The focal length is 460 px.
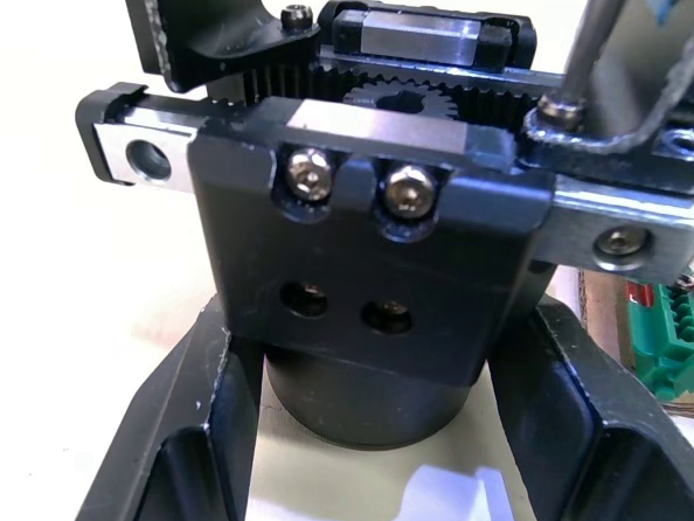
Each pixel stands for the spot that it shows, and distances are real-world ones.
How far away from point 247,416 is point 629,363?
8.2 centimetres

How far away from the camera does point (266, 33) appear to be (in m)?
0.069

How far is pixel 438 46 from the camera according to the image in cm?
7.0

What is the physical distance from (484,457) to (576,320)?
37 millimetres

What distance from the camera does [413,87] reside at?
0.068 m

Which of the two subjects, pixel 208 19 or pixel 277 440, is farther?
pixel 277 440

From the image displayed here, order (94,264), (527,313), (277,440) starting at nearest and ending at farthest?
(527,313) → (277,440) → (94,264)

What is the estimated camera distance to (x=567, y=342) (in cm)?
6.7

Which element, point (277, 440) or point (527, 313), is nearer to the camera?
point (527, 313)

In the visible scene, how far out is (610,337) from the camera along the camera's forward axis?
0.105 m

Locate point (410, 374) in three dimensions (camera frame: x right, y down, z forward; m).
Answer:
(0.008, 0.015, 0.060)

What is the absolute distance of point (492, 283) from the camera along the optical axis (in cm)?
5.1

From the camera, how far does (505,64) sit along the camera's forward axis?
7.0 centimetres

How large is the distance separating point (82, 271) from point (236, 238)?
3.41 inches

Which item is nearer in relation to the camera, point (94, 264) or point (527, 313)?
point (527, 313)

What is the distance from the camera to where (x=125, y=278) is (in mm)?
118

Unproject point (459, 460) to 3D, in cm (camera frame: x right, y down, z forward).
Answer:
(2.2, 4.0, 9.1)

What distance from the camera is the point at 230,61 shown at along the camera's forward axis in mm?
64

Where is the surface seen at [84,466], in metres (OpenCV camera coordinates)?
(-0.049, 0.039, 0.084)

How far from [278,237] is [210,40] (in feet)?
0.103

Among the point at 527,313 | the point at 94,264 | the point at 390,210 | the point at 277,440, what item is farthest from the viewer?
the point at 94,264

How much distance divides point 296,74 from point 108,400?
0.075 meters

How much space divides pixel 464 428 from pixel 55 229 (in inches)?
4.83
